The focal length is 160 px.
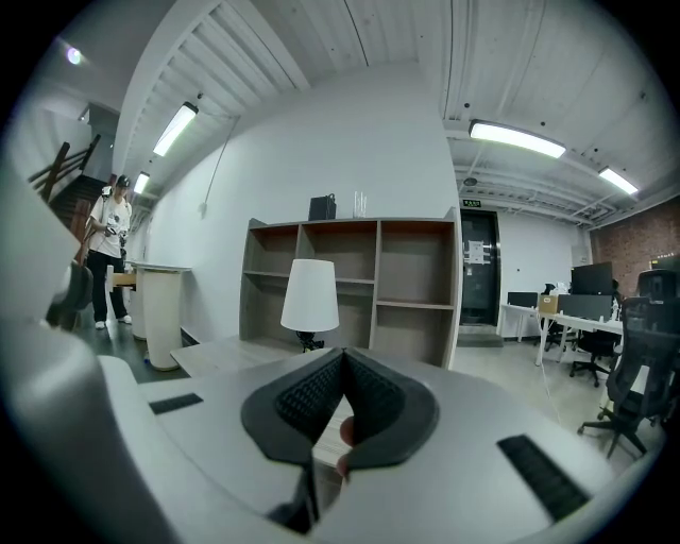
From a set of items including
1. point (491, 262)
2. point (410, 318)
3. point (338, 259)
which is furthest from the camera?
point (491, 262)

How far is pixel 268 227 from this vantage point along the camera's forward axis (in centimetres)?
66.1

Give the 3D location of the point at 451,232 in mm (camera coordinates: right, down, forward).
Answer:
(352, -127, 457)

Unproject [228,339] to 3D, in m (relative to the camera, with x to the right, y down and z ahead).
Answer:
(-0.535, 0.323, 0.631)

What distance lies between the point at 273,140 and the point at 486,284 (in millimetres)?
3981

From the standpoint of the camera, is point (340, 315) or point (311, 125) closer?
point (340, 315)

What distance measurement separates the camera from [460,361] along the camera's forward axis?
1640 mm

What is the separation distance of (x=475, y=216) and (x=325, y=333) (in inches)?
151.46

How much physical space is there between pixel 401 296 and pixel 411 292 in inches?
1.69

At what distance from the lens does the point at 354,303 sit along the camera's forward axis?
634 mm

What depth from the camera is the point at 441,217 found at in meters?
0.570

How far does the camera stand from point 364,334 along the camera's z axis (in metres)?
0.609

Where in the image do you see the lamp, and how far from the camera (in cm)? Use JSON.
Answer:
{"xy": [309, 298], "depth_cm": 35.8}

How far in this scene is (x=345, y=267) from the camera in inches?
26.10

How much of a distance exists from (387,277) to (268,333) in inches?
25.24

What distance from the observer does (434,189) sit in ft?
1.926

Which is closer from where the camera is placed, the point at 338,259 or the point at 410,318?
the point at 410,318

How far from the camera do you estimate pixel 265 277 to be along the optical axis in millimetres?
778
